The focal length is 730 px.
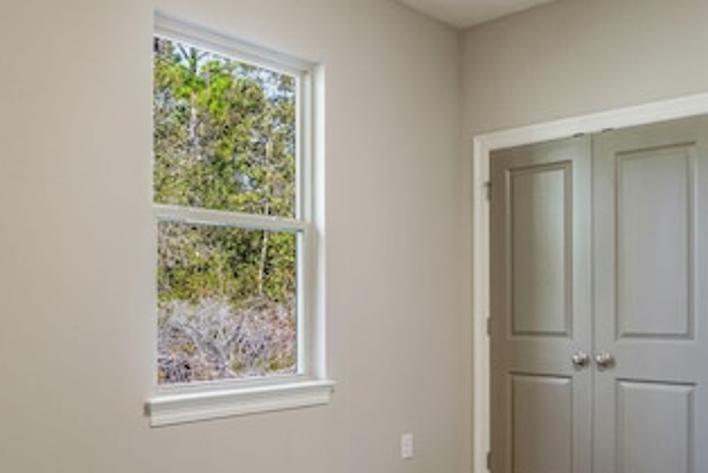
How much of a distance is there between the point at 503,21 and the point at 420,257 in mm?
1379

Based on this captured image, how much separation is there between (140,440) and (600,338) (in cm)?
223

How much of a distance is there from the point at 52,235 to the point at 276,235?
1046 mm

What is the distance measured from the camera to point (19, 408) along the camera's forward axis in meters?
2.39

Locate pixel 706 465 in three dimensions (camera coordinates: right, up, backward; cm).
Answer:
(160, -104, -318)

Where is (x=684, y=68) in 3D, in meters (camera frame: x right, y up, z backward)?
(1.52, 0.76, -3.43)

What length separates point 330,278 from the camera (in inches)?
136

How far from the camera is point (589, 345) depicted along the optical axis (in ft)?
11.9

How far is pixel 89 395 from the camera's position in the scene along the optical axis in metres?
2.56

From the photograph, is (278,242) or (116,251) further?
(278,242)

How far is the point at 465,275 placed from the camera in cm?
417

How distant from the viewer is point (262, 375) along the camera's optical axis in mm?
3232

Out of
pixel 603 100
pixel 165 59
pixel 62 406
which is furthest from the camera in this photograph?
pixel 603 100

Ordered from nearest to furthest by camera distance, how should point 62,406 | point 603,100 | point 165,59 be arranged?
point 62,406 → point 165,59 → point 603,100

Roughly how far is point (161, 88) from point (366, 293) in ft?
4.45

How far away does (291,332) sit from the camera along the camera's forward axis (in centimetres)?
338

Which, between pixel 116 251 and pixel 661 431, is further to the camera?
pixel 661 431

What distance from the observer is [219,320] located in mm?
3086

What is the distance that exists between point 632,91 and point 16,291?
284 cm

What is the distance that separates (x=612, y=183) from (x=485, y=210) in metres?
0.75

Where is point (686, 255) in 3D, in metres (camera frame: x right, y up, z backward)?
(1.53, -0.09, -3.34)

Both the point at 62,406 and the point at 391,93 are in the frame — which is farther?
the point at 391,93

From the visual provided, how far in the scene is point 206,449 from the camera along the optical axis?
114 inches
